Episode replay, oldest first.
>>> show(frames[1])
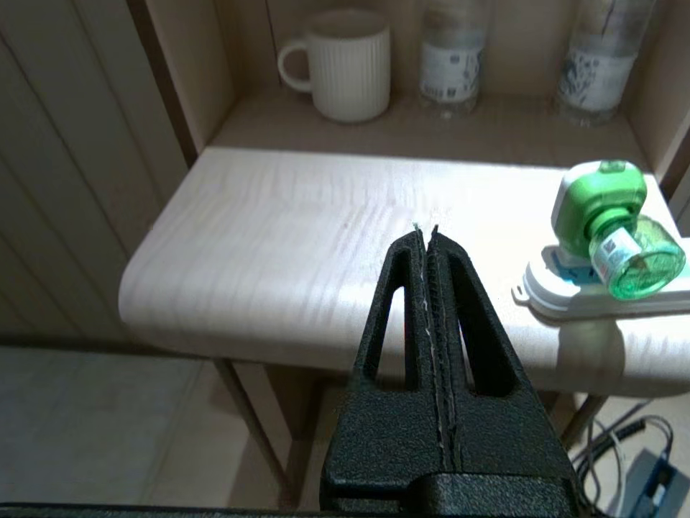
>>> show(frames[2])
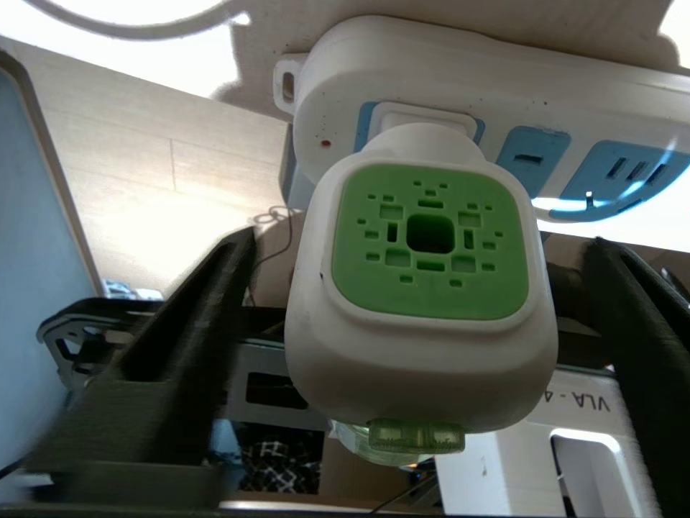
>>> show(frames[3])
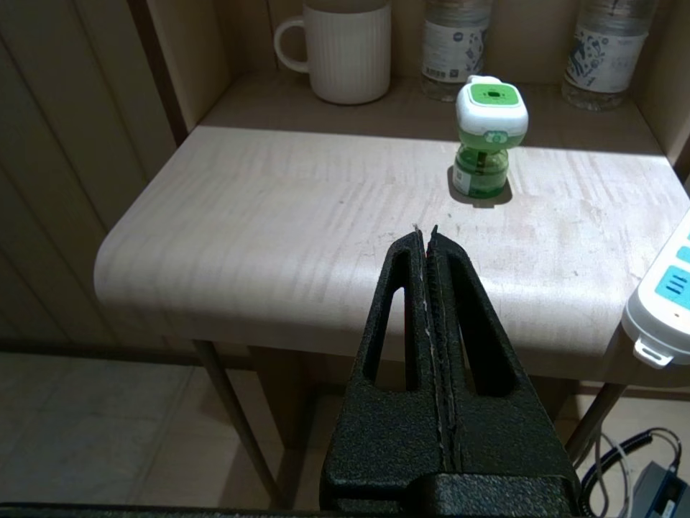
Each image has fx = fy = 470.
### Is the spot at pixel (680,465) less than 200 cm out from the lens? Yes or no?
Yes

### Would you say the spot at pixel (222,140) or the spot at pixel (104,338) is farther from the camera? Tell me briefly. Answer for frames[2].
I think the spot at pixel (222,140).

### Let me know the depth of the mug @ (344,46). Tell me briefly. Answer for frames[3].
Estimated at 47.5 cm.

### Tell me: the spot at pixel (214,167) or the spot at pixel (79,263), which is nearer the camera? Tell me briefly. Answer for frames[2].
The spot at pixel (214,167), it seems.

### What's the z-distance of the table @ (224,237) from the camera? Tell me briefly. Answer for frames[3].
The camera is 37.0 cm from the table @ (224,237).

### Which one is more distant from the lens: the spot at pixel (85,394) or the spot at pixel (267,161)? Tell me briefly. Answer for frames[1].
Looks like the spot at pixel (85,394).

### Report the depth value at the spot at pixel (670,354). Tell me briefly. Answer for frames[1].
I'd say 31.9 cm.

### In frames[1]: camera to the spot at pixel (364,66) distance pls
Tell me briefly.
Estimated at 49.9 cm.

